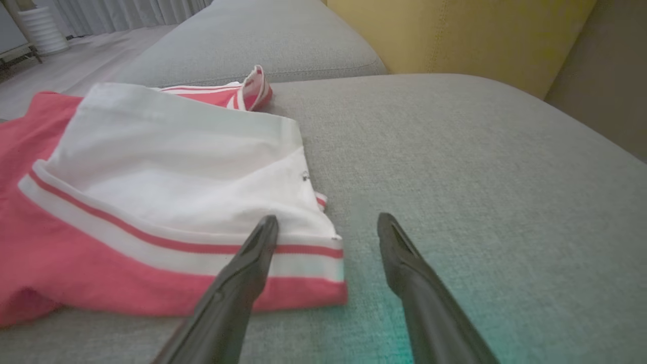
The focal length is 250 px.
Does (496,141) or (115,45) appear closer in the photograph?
(496,141)

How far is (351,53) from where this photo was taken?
0.477 metres

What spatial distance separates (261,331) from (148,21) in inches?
153.90

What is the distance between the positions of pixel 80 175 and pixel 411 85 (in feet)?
0.978

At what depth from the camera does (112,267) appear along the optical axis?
0.338 feet

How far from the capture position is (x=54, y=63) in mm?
1922

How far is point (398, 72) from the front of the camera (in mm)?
521

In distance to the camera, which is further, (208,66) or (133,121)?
(208,66)

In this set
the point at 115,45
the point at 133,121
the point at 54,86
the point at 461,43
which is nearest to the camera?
the point at 133,121

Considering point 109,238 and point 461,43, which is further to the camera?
point 461,43

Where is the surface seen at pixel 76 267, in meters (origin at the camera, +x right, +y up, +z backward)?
(-0.103, -0.027, -0.100)

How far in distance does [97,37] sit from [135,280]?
388.5cm

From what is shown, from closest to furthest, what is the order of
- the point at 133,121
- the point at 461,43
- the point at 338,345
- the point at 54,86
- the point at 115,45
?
the point at 338,345 < the point at 133,121 < the point at 461,43 < the point at 54,86 < the point at 115,45

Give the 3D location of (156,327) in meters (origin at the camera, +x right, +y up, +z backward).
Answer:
(-0.066, -0.049, -0.096)

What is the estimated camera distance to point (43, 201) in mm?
111

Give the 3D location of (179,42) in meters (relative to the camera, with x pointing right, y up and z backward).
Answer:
(-0.311, 0.344, -0.525)

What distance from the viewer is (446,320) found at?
0.198 ft

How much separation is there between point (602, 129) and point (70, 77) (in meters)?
2.619

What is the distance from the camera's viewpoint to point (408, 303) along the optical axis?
74 mm

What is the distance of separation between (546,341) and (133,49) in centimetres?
290.7

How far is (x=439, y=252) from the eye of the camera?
4.67 inches

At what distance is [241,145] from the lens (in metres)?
0.150

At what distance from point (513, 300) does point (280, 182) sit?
12.0cm
